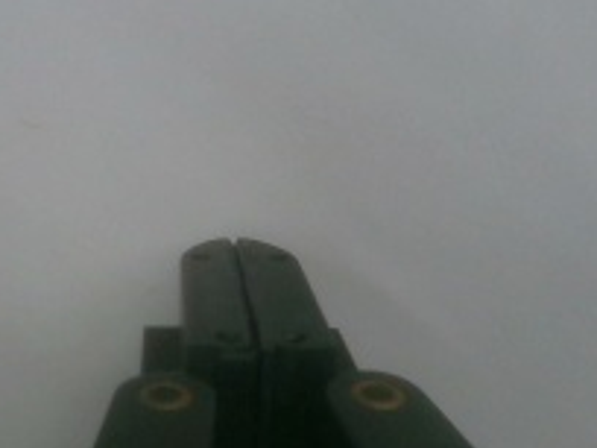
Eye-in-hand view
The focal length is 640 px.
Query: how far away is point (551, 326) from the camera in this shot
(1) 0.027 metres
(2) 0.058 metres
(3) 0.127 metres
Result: (3) 0.127 metres
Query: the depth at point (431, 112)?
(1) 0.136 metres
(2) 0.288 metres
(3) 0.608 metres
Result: (1) 0.136 metres
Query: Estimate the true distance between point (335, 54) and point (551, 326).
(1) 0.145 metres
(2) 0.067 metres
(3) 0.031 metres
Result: (2) 0.067 metres
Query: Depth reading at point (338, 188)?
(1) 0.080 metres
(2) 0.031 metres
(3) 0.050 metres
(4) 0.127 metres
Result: (4) 0.127 metres
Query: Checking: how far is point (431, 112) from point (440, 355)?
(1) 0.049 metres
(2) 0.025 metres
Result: (1) 0.049 metres
